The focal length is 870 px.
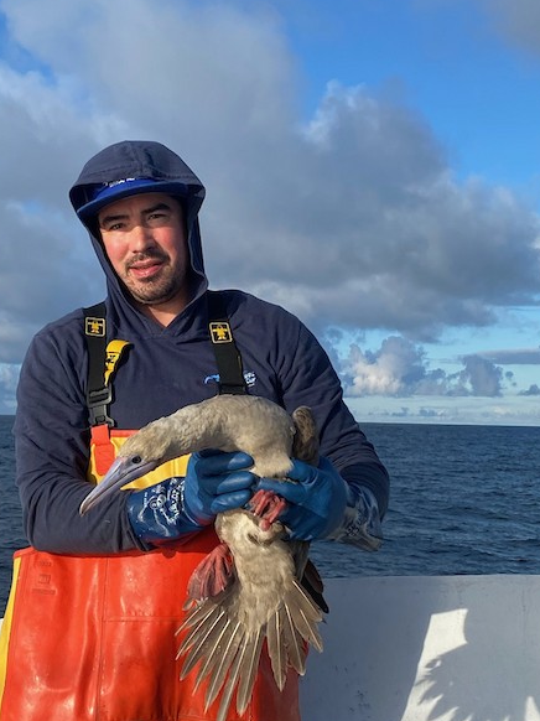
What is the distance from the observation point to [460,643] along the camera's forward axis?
4428 mm

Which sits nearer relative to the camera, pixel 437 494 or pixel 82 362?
pixel 82 362

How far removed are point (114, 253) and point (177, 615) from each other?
1513 mm

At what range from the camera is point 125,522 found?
3015 millimetres

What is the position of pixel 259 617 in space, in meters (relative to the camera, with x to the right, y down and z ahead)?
(-0.04, 0.90, 3.04)

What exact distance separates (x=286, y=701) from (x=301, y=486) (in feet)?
2.89

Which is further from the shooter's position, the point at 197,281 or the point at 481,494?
the point at 481,494

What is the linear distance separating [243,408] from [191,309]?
758 millimetres

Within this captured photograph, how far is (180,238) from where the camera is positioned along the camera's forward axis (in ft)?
12.0

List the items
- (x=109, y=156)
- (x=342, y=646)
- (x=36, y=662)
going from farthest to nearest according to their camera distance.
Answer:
(x=342, y=646) → (x=109, y=156) → (x=36, y=662)

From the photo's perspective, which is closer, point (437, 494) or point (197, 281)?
point (197, 281)

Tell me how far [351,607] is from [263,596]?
1.54 meters

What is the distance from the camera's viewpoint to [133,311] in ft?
11.9

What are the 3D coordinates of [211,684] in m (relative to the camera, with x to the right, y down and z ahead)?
(-0.21, 1.12, 3.00)

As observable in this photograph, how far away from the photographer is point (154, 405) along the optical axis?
343 cm

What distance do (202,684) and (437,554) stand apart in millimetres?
26074

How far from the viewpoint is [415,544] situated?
29.8 meters

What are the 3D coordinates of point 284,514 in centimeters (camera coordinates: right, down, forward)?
(4, 54, 303)

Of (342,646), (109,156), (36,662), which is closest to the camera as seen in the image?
(36,662)

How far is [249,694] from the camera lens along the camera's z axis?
3.01 m

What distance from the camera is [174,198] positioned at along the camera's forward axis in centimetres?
365

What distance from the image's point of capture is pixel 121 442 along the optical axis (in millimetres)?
3195

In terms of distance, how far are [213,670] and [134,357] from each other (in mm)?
1259
